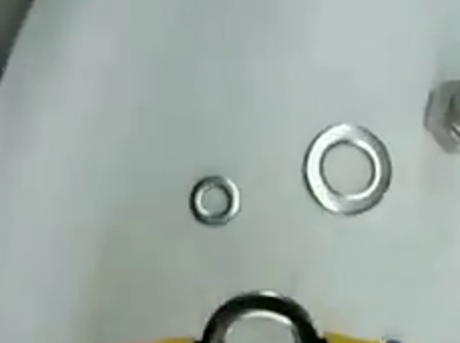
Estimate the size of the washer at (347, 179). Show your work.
True size ≈ 3.6 cm
Endpoints: (347, 125), (347, 213)
Size in the image = 213 − 125 = 88 px
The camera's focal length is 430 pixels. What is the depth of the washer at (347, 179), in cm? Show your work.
Distance from the camera = focal length × true size / size in the image = 430 × 3.6 / 88 = 17.6 cm
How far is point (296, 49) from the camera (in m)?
0.181
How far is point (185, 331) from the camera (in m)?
0.154
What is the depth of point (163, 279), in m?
0.159
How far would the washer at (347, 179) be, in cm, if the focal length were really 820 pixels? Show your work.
Distance from the camera = focal length × true size / size in the image = 820 × 3.6 / 88 = 33.5 cm
